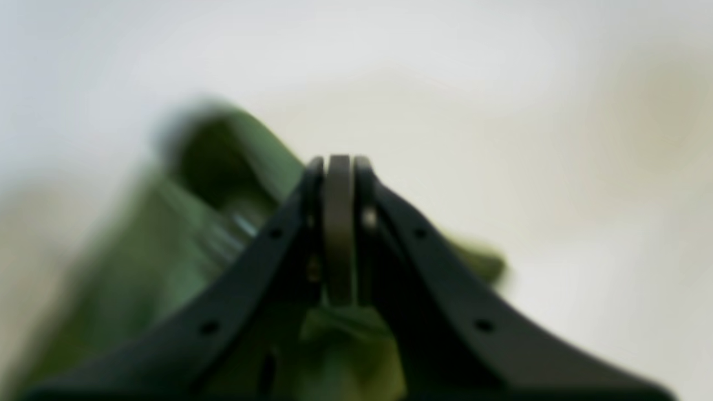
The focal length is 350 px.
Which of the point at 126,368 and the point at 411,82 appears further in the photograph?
the point at 411,82

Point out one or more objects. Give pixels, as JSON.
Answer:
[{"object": "blurred T-shirt", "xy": [219, 180]}]

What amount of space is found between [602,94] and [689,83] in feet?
0.160

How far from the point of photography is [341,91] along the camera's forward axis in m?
0.231

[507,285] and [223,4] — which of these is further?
[223,4]

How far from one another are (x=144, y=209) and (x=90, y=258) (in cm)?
4.5

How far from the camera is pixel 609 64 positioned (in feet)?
0.708

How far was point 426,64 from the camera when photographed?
0.754 feet

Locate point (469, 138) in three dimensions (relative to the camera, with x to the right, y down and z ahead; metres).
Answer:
(0.067, -0.037, 0.213)

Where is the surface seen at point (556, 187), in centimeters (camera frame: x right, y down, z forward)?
(11.1, -0.7, 19.9)

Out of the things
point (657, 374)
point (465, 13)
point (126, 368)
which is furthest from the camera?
point (465, 13)

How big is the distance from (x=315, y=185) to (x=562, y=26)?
0.710 ft

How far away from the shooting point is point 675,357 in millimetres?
172

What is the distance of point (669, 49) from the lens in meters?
0.214

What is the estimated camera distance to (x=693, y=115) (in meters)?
0.203

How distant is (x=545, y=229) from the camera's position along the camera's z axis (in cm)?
19.4

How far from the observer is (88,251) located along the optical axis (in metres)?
0.219

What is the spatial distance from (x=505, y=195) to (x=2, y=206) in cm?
32.8
